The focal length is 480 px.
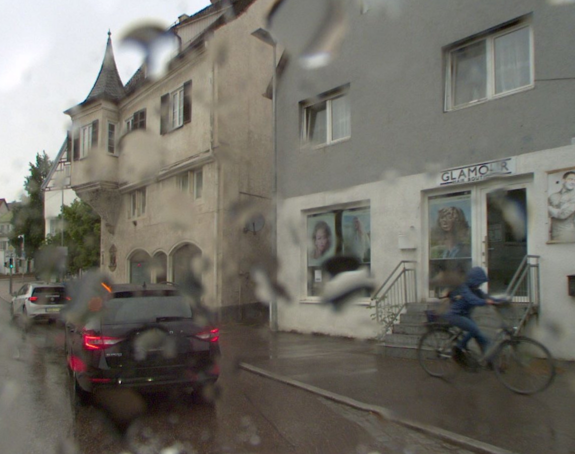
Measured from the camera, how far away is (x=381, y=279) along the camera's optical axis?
11.3 m

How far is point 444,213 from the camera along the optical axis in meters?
10.8

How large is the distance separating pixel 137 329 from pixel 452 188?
7781 millimetres

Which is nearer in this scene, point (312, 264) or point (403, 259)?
point (403, 259)

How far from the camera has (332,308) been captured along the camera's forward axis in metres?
12.2

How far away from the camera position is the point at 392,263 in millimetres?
11244

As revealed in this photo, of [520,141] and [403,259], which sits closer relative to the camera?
[520,141]

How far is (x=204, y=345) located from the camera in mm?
5344

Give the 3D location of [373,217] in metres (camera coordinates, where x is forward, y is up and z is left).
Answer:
(11.63, 0.18, -1.88)

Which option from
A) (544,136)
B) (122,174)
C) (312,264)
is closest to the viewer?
(544,136)

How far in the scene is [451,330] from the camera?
23.3 ft

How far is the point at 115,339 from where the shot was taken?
16.0 feet

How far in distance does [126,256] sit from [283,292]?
392 inches

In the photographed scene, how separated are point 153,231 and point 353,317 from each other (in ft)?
33.2

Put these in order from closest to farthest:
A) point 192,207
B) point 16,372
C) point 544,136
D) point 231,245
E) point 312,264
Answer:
1. point 16,372
2. point 544,136
3. point 312,264
4. point 231,245
5. point 192,207

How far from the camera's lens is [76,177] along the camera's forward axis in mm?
21117

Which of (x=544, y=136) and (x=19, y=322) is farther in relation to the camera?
(x=19, y=322)

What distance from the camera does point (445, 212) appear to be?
10.8m

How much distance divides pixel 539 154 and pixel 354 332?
16.9ft

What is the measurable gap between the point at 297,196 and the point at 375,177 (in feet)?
7.75

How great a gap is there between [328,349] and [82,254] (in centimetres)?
2369

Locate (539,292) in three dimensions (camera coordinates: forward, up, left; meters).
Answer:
(9.20, -1.18, -4.33)

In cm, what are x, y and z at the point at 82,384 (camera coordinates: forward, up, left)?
(469, -162, 216)
